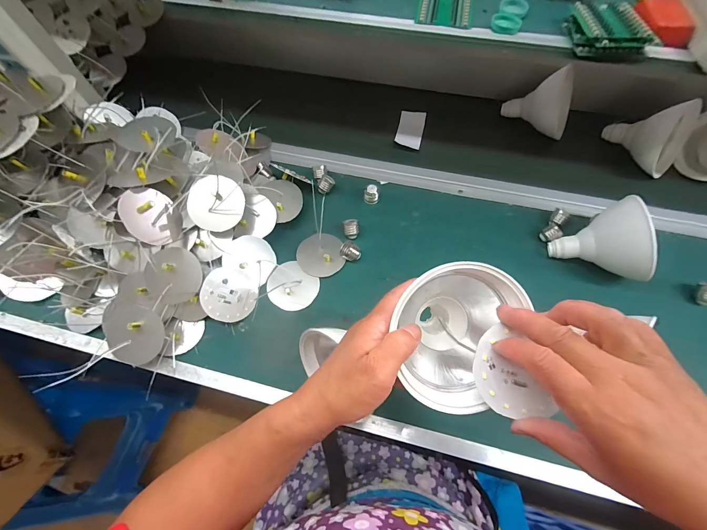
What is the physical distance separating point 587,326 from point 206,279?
0.41m

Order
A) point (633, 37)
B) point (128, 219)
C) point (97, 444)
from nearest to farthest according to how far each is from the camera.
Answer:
1. point (128, 219)
2. point (633, 37)
3. point (97, 444)

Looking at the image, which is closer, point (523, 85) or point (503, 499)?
point (503, 499)

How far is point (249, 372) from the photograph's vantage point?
0.42 m

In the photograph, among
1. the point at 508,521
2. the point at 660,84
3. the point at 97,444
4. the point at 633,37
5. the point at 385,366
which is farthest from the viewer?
the point at 97,444

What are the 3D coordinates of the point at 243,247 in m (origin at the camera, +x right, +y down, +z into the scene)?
(-0.160, -0.025, 0.451)

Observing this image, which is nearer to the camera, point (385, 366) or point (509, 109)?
point (385, 366)

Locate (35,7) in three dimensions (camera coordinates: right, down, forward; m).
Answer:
(-0.569, -0.462, 0.552)

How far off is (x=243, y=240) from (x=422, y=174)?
324 mm

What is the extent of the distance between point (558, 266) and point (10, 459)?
89.5cm

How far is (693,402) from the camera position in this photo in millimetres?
165

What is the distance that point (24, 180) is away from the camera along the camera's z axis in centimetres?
43.0

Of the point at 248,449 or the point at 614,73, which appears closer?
the point at 248,449

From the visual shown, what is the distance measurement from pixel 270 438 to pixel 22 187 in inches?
20.20

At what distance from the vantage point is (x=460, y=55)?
1.908ft

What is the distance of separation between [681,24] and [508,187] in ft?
2.05

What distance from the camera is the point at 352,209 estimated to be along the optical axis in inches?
20.32

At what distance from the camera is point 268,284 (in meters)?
0.46

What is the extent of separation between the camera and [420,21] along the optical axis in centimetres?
75.6

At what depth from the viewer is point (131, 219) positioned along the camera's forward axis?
370 millimetres

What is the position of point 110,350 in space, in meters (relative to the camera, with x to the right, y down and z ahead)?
(-0.314, 0.111, 0.399)

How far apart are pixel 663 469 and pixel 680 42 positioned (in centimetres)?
99.1

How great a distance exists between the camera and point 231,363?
1.381 ft
